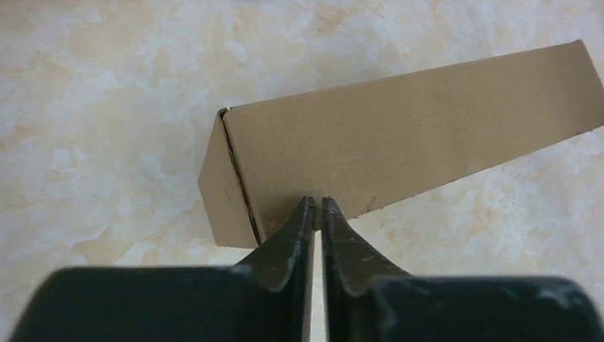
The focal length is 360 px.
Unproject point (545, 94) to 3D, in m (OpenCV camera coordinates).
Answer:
(0.152, -0.047, 0.216)

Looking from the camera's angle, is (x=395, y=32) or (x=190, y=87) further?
(x=395, y=32)

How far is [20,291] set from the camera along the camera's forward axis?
0.880 ft

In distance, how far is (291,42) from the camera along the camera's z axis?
374 millimetres

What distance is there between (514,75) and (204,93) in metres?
0.252

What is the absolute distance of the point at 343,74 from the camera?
386 millimetres

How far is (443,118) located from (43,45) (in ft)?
1.045

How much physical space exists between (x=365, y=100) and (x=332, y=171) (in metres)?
0.039

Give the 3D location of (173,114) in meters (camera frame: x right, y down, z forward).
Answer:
(-0.114, -0.050, 0.323)

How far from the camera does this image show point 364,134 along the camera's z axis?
16.8 cm

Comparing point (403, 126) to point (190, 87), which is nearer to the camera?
point (403, 126)

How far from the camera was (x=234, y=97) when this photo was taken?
1.127ft

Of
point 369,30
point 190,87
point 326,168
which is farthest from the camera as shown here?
point 369,30

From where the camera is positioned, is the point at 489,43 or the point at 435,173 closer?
the point at 435,173

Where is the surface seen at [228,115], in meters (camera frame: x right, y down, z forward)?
(-0.030, -0.023, 0.151)

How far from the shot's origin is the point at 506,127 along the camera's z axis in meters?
0.199

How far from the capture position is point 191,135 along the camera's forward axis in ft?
1.067

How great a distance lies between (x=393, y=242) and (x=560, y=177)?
10.85 inches

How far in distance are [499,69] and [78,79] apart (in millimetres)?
320

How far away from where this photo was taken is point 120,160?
0.304 m

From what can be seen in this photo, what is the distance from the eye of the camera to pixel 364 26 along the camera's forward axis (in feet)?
1.336

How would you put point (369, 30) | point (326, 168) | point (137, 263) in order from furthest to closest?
point (369, 30) > point (137, 263) > point (326, 168)

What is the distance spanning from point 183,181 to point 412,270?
9.48 inches
